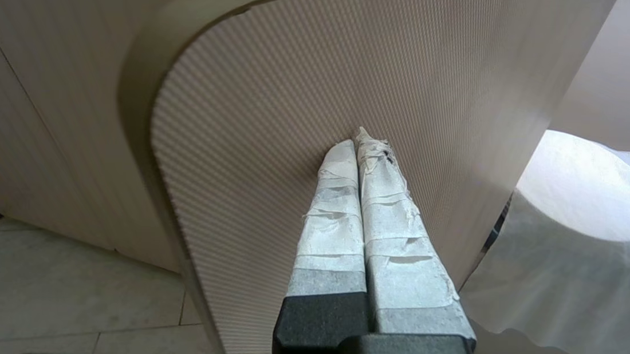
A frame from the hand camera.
Let me check the distance from point <105, 10> to point <15, 139>. Give it in cm. Reply in plain English. I get 49.0 centimeters.
Give me the depth of point <105, 10>. Give it in cm. Reply in plain English. It's about 48.6 centimeters away.
If I'm looking through this camera, how far away is point <146, 334>? Give it in cm. Reply in plain English. Looks like 90.8 centimeters.
Now find how far point <614, 143> is from point <4, 44>. Give it in cm. Reply in plain English. Roughly 114.4 centimeters.
Which is more close to camera, point <4, 44> or point <15, 139>? Reply in plain English. It's point <4, 44>.
Work out how far point <136, 24> is from the camera's viewpoint. Give it in cm. Reply in plain English. Approximately 48.6 centimeters.
